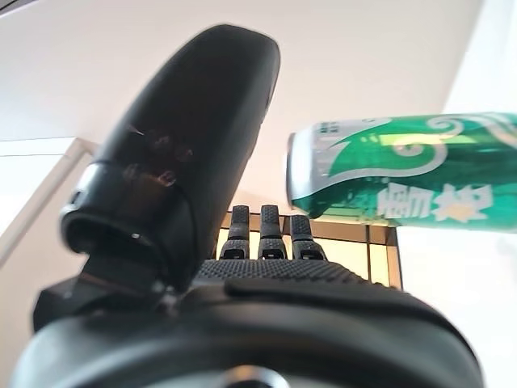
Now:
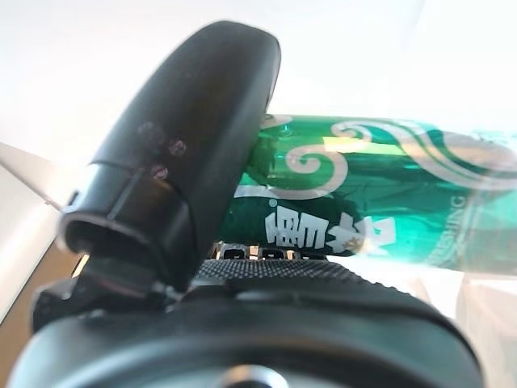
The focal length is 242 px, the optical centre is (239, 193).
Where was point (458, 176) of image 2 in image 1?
out of view
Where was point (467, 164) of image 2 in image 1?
out of view
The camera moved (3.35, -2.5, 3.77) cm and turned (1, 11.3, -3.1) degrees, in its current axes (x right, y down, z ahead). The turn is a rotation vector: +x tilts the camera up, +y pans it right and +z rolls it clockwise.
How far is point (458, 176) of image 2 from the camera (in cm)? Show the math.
In image 1: out of view, so can't triangulate
Estimated depth ≈ 7.8 cm
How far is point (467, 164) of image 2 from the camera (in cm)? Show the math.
In image 1: out of view, so can't triangulate
Estimated depth ≈ 7.8 cm
